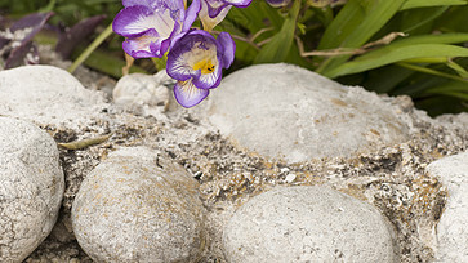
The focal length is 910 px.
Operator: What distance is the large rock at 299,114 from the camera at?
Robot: Its depth is about 61.2 cm.
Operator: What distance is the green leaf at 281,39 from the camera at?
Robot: Its depth is about 65.2 cm.
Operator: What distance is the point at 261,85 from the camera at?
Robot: Its depth is about 63.5 cm.
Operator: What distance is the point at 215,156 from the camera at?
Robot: Its depth is about 61.0 cm.
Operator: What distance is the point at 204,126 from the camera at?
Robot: Its depth is about 63.7 cm.
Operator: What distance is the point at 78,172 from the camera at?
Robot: Its depth is about 58.9 cm.
